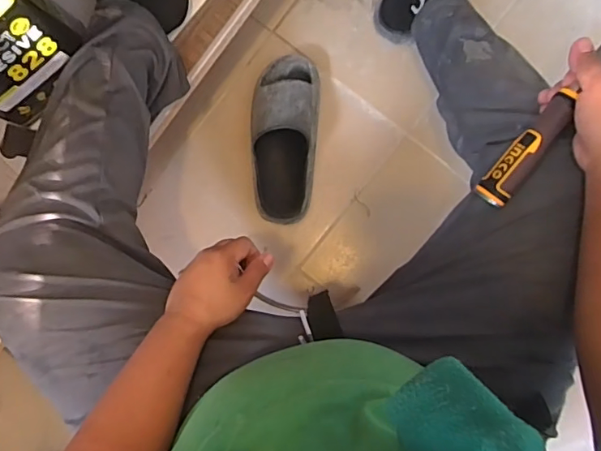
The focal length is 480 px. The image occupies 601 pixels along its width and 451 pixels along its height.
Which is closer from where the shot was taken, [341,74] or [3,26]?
[3,26]

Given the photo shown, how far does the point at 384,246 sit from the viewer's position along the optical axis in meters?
0.824

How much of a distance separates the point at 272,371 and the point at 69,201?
325 millimetres

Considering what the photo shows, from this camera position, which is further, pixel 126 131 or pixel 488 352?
pixel 126 131

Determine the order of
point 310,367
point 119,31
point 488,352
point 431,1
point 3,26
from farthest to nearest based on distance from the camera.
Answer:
point 431,1
point 119,31
point 3,26
point 488,352
point 310,367

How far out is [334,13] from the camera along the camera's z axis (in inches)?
34.11

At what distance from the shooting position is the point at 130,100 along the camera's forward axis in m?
0.623

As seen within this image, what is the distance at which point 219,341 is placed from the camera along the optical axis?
517 mm

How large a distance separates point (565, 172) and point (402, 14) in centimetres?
40.4

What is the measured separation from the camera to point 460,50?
670 mm

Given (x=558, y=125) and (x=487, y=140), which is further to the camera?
(x=487, y=140)

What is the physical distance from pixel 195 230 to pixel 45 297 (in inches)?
15.97

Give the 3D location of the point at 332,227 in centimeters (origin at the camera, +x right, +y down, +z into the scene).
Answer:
(5.6, 0.5, 85.0)

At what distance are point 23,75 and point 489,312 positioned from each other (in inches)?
24.69

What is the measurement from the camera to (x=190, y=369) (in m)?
0.475

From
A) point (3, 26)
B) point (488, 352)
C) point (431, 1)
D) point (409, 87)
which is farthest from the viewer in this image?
point (409, 87)

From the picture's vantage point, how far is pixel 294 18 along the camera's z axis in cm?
87.5

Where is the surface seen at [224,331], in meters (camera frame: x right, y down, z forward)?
(-0.085, 0.119, 0.528)

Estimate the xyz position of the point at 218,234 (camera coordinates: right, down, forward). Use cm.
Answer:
(-15.2, 1.7, 88.4)

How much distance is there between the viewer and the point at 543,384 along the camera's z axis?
0.466 m

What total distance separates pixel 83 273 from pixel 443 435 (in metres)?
0.426

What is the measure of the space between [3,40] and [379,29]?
0.564 m

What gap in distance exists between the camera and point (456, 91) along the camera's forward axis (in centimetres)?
64.4
